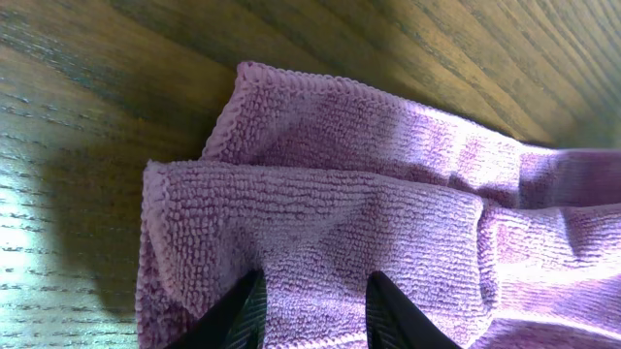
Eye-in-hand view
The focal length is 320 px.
[request] Tell me which of the surface at [432, 306] and the surface at [343, 201] sits nearer to the lens.
[reply] the surface at [343, 201]
[request] How far from the surface at [138, 255] is the surface at [343, 201] in cm? No need to be exact.
[reply] approx. 6 cm
[request] Where along the depth axis is the surface at [361, 123], counting from the camera in cm? No need to be exact.
[reply] approx. 10 cm
